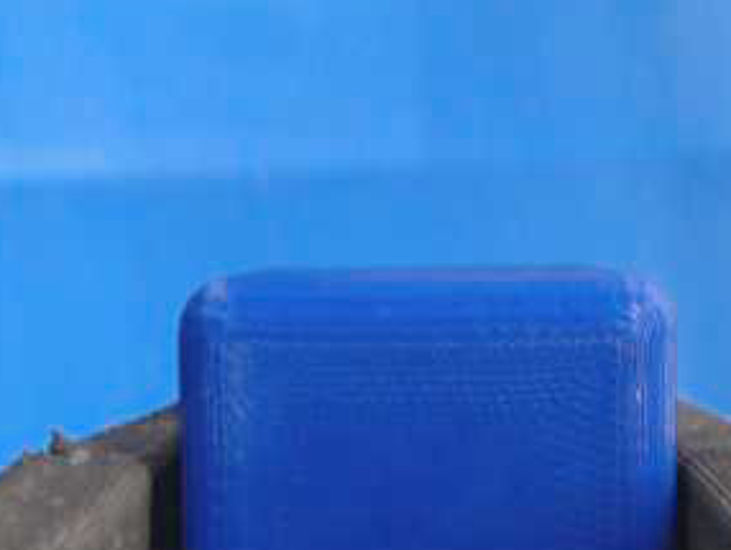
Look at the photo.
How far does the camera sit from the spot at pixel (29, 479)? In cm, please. 13.1 cm
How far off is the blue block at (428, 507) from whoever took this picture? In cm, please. 13.6 cm
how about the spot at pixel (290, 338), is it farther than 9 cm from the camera Yes
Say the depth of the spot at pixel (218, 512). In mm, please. 136 mm
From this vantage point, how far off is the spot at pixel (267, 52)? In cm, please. 36.0 cm
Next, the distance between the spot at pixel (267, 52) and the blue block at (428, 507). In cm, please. 23.6 cm
